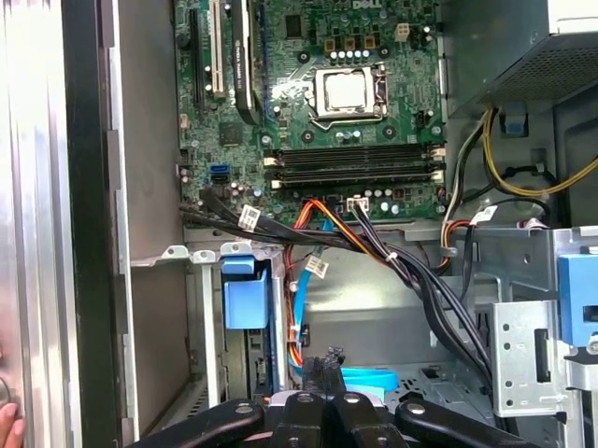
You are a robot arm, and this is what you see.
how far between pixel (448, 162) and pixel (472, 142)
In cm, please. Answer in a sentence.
The vector from pixel (448, 162) to pixel (472, 142) has a length of 2.7 cm.

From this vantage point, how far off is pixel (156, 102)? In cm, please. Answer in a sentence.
The z-distance from the camera to pixel (156, 102) is 29.7 cm.

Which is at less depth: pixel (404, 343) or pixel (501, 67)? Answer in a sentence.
Of pixel (404, 343) and pixel (501, 67), the one in front from the camera's view is pixel (501, 67).

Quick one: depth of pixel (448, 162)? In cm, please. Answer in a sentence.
In this image, the depth of pixel (448, 162) is roughly 34.5 cm.

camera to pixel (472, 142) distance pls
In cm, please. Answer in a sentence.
The distance between the lens and pixel (472, 142) is 32.9 cm.

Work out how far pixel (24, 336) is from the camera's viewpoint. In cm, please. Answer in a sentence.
The camera sees pixel (24, 336) at a depth of 37.0 cm.

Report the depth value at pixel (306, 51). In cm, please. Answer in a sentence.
From the lens, pixel (306, 51) is about 34.3 cm away.

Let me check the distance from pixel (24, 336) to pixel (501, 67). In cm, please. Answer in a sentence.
The 3D distance between pixel (24, 336) and pixel (501, 67) comes to 48.5 cm.

